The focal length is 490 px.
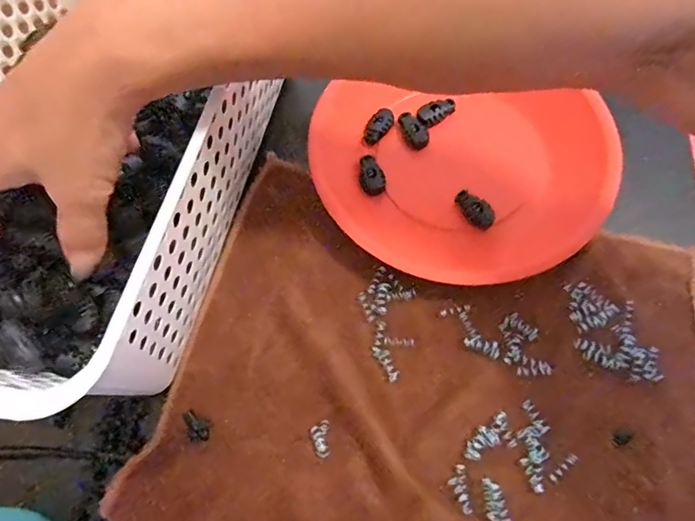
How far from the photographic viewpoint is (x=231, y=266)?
0.325 metres

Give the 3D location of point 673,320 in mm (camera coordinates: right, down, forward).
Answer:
(193, 35, 298)

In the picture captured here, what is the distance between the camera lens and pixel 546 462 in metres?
0.271

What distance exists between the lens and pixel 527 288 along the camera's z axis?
30.4 centimetres

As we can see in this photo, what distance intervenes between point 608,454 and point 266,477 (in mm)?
184

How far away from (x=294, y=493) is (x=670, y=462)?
0.656ft

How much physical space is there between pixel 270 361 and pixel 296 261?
0.218 feet

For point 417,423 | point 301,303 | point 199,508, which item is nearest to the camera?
point 199,508

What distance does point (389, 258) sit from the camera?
295 mm

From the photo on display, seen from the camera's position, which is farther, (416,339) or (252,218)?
(252,218)

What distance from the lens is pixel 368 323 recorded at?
30.4cm

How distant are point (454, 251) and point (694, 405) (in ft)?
0.508

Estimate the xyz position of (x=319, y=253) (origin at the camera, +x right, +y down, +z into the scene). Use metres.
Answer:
(-0.019, -0.005, 0.325)

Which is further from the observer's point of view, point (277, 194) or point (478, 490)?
point (277, 194)

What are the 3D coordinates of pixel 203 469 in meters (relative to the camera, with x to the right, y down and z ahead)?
(-0.077, 0.112, 0.269)

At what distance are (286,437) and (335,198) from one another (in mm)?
145

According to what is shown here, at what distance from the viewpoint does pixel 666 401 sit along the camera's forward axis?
0.281 m

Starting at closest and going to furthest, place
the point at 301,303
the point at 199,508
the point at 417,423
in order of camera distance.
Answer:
the point at 199,508
the point at 417,423
the point at 301,303

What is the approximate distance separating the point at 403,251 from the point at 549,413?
4.78 inches

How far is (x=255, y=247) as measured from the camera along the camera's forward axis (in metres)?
0.330

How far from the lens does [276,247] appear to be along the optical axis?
329mm

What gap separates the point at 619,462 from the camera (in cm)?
27.1

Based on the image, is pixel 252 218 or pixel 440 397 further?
pixel 252 218
